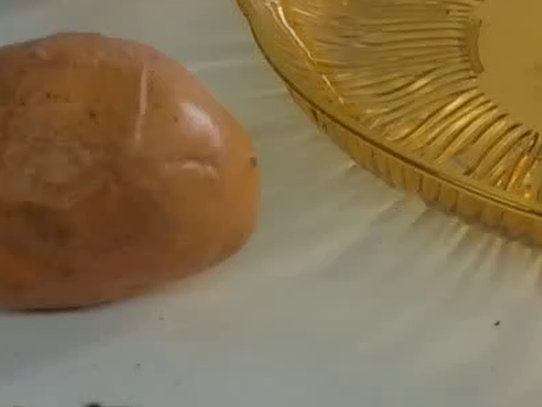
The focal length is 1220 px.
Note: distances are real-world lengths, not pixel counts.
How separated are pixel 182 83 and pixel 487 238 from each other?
97 mm

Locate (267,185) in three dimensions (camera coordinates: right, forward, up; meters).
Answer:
(-0.001, 0.326, 0.005)

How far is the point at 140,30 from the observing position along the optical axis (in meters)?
0.37

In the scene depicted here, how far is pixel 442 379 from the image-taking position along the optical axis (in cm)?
28.8

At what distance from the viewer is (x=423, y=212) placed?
1.063ft

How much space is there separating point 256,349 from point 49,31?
13.5cm

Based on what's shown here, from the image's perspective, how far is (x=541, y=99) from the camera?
35.4cm

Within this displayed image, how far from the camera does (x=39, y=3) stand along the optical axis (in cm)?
38.0

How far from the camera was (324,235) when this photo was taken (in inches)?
12.42

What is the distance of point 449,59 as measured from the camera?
359 mm

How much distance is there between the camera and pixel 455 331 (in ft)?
0.98

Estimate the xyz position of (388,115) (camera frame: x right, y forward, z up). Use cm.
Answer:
(3.0, 33.6, 2.3)

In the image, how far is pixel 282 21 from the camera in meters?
0.33

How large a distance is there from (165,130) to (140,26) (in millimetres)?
126

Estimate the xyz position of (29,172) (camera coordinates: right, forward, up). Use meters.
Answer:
(-0.049, 0.248, 0.006)

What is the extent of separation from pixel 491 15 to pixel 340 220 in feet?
0.31

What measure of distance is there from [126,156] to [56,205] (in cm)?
1.8
